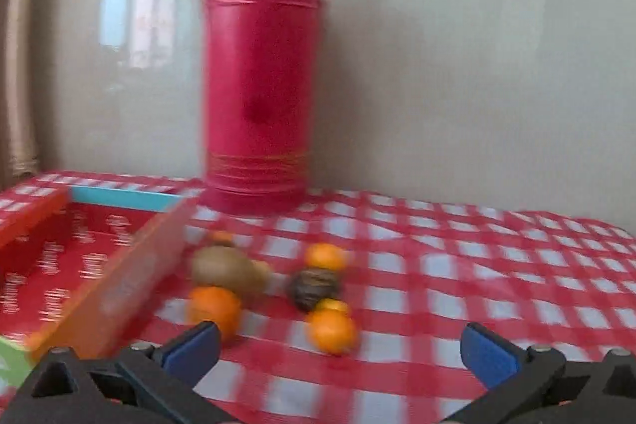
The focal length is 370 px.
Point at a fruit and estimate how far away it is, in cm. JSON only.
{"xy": [331, 331], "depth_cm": 25.0}
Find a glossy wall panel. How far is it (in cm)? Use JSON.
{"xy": [451, 74], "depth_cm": 50.3}
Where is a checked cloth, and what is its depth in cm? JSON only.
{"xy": [501, 274], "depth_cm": 37.2}
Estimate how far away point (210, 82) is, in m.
0.405
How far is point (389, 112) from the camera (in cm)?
53.7
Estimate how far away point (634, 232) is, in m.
0.567
